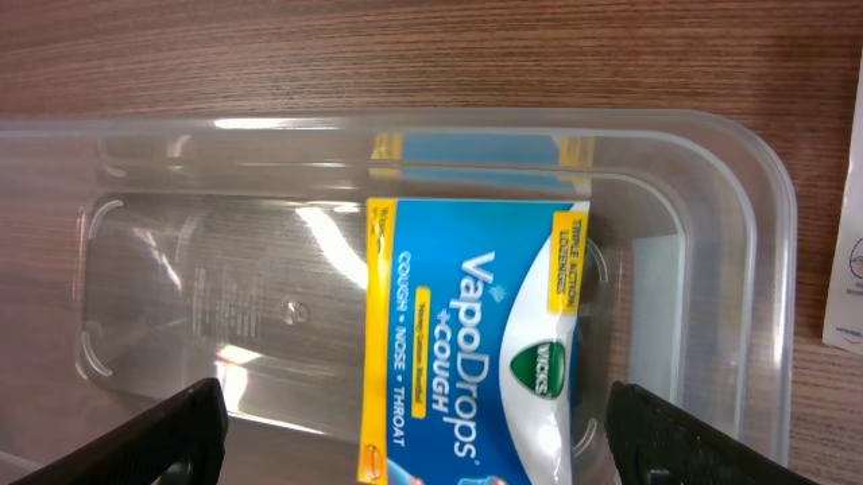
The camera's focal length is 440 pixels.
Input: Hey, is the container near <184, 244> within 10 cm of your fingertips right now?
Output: No.
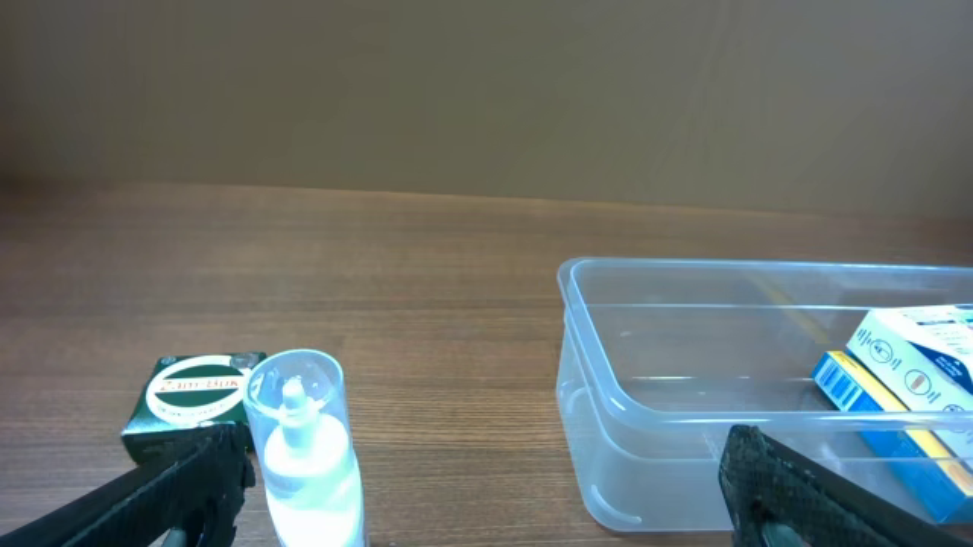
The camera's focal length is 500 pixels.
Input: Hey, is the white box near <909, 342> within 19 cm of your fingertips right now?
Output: No.
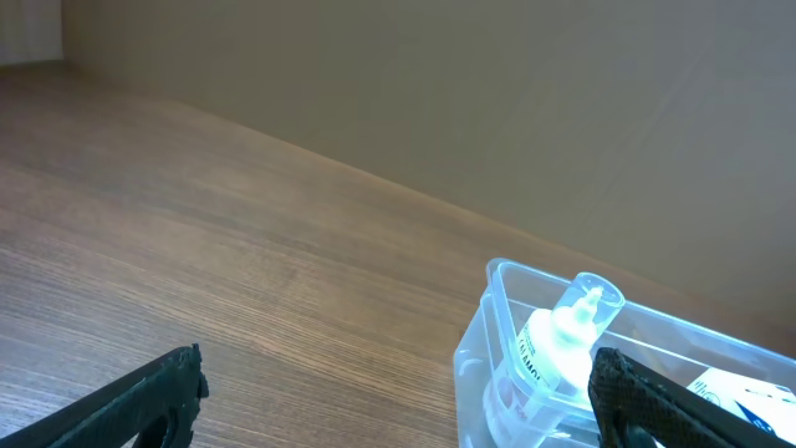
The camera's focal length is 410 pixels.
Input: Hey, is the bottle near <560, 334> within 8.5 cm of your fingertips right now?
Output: No.
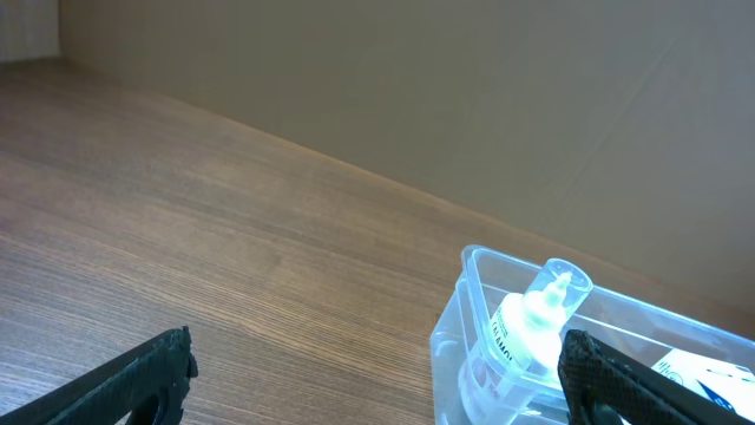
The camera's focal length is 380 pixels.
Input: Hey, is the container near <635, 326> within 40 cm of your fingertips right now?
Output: Yes.
